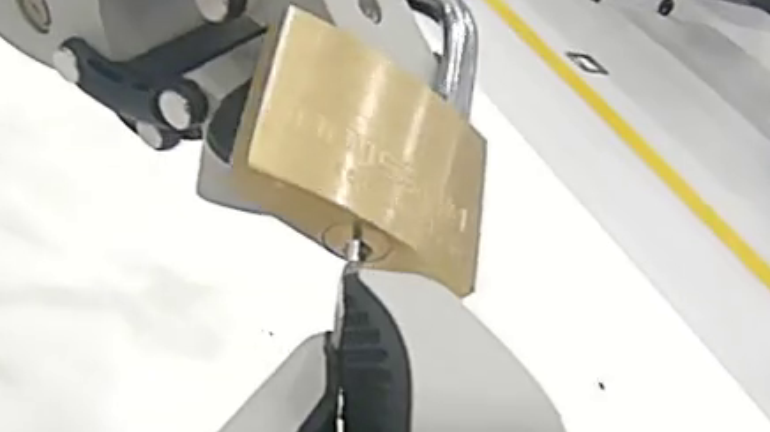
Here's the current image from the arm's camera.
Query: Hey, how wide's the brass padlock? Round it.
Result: about 3 cm
